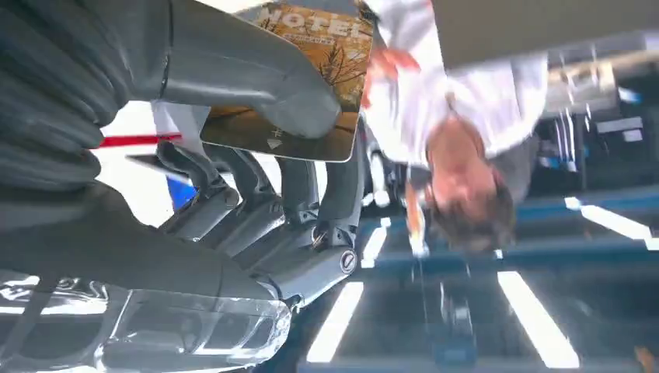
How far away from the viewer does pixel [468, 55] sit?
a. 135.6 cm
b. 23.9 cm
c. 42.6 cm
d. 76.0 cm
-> b.
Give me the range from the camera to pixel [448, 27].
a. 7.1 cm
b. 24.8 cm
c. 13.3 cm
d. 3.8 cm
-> b.
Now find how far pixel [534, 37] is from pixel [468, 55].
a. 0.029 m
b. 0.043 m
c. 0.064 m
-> b.
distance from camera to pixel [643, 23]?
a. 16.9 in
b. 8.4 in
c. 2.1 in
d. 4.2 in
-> b.
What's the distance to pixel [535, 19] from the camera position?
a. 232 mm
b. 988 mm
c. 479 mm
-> a.
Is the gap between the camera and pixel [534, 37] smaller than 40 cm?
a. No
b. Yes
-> b.
